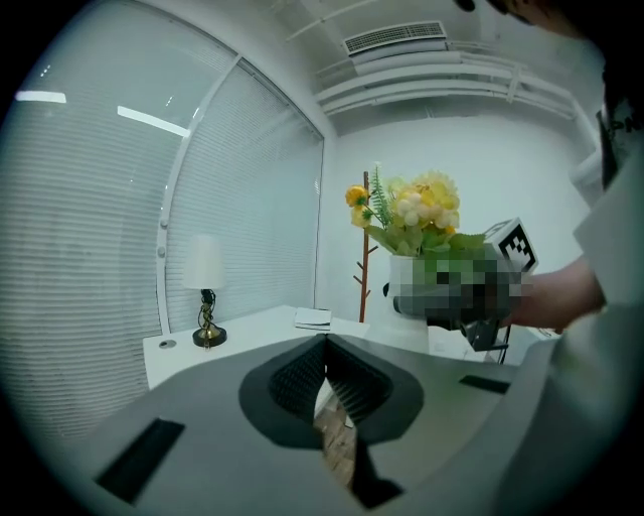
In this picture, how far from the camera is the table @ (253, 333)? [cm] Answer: Somewhere near 54.0 cm.
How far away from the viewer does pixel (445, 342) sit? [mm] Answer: The camera is 464 mm from pixel (445, 342).
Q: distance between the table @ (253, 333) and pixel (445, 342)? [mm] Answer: Around 774 mm, point to point.
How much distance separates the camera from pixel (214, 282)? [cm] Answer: Its depth is about 40.5 cm.
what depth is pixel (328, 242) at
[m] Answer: Looks like 1.411 m.
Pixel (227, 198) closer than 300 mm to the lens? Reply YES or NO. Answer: NO
